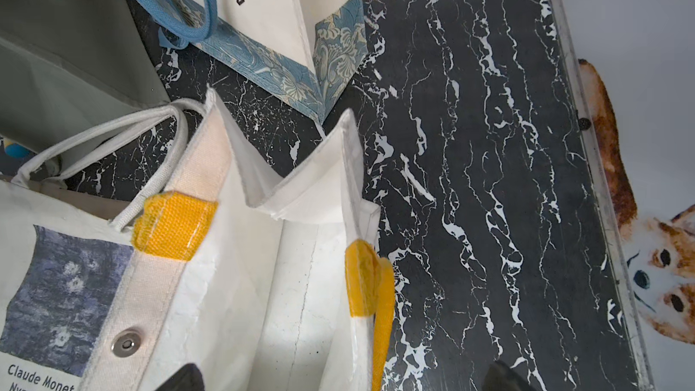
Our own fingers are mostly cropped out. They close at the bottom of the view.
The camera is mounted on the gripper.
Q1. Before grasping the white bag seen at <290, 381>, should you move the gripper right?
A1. nope

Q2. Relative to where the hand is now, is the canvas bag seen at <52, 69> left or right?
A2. left

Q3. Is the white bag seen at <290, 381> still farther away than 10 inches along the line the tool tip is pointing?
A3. nope

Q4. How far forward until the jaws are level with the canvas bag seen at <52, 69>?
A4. roughly 0.28 meters

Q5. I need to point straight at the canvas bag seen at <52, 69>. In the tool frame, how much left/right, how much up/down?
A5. left: 0.32 meters, up: 0.08 meters

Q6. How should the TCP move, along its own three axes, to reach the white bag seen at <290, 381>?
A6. left: 0.07 meters, down: 0.23 meters, forward: 0.16 meters

